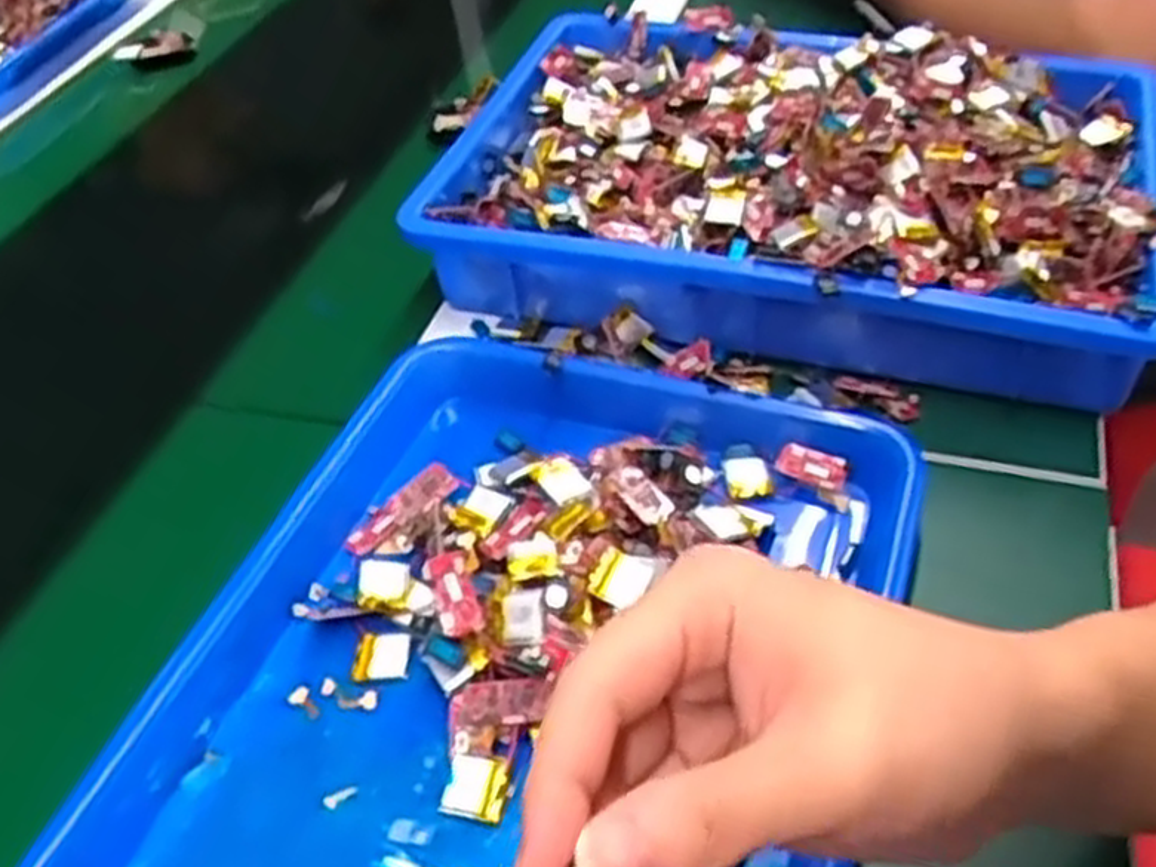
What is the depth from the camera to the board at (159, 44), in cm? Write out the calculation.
Edges: (113, 52), (195, 41)
Actual size across the view ≈ 6.5 cm
Apparent size = sqrt((195 - 113)^2 + (52 - 41)^2) = 83 px
Focal length ≈ 1090 px
Depth = focal length * actual size / apparent size = 1090 * 6.5 / 83 = 85.4 cm
